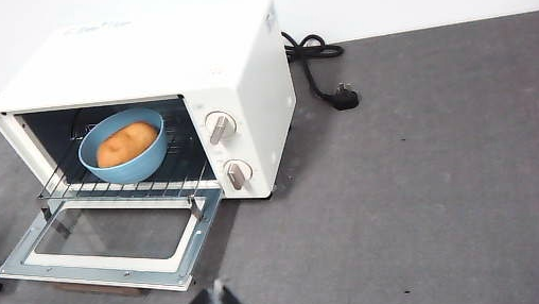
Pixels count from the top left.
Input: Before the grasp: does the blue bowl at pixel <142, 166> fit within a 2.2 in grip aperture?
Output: Nope
